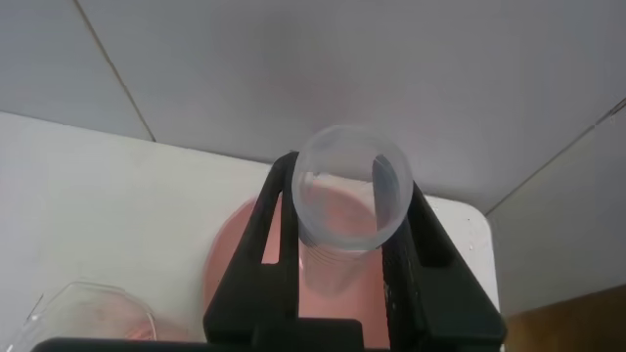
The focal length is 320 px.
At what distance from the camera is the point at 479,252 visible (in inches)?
12.63

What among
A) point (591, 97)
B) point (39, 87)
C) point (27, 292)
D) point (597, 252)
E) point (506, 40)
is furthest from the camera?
point (597, 252)

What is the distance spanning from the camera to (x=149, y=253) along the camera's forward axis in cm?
30.0

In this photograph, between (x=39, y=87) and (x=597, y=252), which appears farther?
(x=597, y=252)

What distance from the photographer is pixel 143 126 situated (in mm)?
350

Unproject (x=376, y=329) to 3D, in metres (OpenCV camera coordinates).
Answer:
(0.052, 0.119, 0.252)

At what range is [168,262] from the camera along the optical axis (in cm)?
29.7

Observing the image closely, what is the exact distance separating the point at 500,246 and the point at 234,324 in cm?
48.1

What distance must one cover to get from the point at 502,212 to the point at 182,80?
0.371 meters

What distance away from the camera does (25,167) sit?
1.122ft

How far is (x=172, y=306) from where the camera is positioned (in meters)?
0.276

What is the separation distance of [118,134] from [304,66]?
25.9 cm

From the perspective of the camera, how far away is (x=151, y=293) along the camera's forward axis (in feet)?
0.921

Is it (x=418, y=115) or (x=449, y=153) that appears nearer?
(x=418, y=115)

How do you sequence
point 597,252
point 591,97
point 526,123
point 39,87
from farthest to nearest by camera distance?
point 597,252 > point 39,87 > point 526,123 > point 591,97

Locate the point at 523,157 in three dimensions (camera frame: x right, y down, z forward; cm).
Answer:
(19.4, -2.0, 28.6)

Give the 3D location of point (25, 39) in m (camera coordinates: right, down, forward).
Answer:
(-0.247, -0.121, 0.273)

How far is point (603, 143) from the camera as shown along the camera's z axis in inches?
10.05

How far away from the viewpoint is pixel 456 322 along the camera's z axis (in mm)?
65

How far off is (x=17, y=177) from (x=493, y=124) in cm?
47.2

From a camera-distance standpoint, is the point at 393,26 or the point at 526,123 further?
the point at 526,123

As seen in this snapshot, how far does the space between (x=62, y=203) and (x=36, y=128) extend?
0.120m

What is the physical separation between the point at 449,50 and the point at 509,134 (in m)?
0.103
